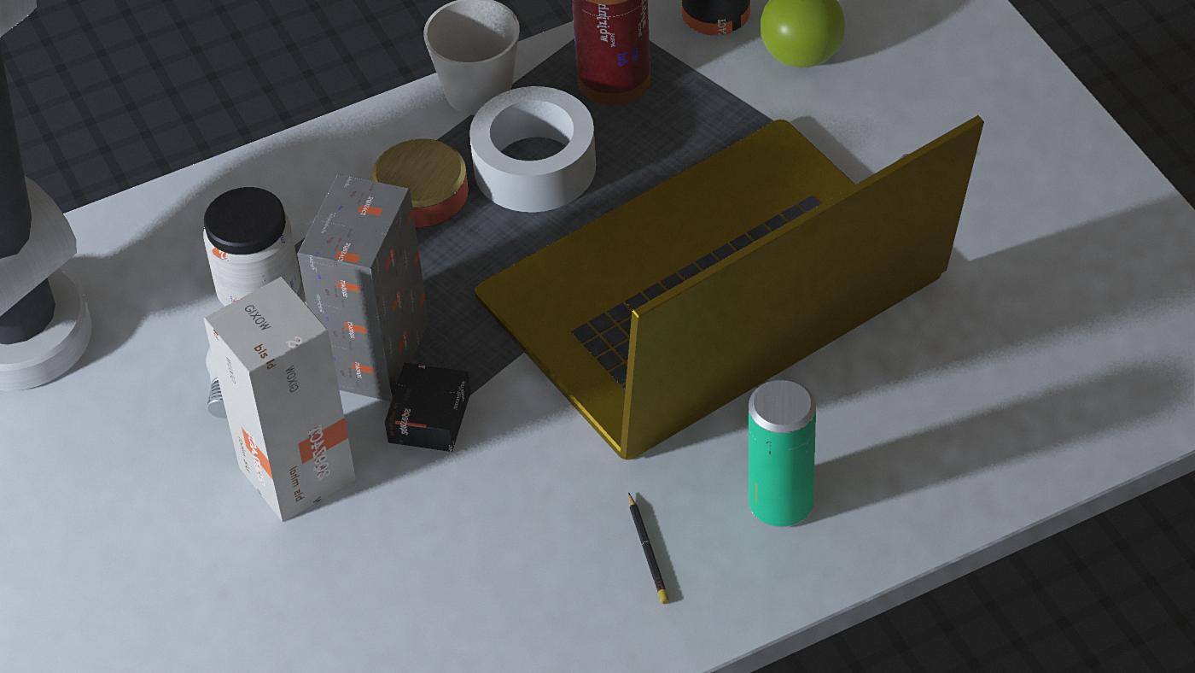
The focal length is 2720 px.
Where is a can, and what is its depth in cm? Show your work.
Position in the image: (426, 178)
Endpoints: (395, 145), (457, 212)
Size in the image = sqrt((457 - 395)^2 + (212 - 145)^2) = 91 px
Actual size ≈ 8.7 cm
Depth = focal length * actual size / size in the image = 2720 * 8.7 / 91 = 260.0 cm
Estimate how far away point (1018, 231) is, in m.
2.418
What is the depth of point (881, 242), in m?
2.255
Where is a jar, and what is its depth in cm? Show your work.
Position in the image: (248, 242)
Endpoints: (206, 252), (292, 235)
Size in the image = sqrt((292 - 206)^2 + (252 - 235)^2) = 88 px
Actual size ≈ 7.4 cm
Depth = focal length * actual size / size in the image = 2720 * 7.4 / 88 = 228.7 cm
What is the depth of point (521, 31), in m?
3.570
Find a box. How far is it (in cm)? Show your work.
Position in the image: (428, 406)
Endpoints: (422, 446), (433, 366)
Size in the image = sqrt((433 - 422)^2 + (446 - 366)^2) = 81 px
Actual size ≈ 7.1 cm
Depth = focal length * actual size / size in the image = 2720 * 7.1 / 81 = 238.4 cm
